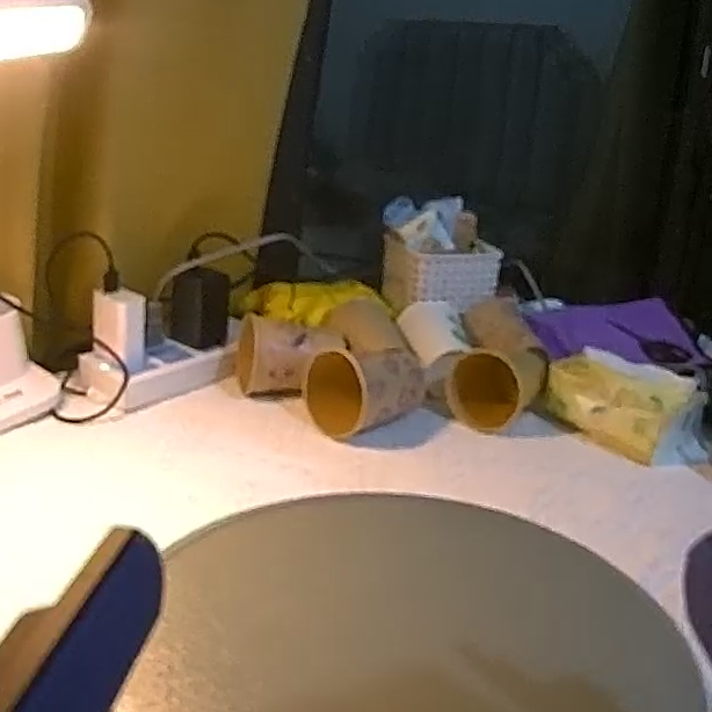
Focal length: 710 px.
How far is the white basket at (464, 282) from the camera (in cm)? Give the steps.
Actual size ≈ 12.0 cm
Edges: (384, 271), (498, 282)
Apparent size = √((498 - 384)² + (282 - 271)²) = 115 px
Distance = focal length × actual size / apparent size = 710 × 12.0 / 115 = 74.1 cm
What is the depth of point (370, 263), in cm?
84.9
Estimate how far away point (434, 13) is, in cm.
83.0
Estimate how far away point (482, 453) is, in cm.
57.3
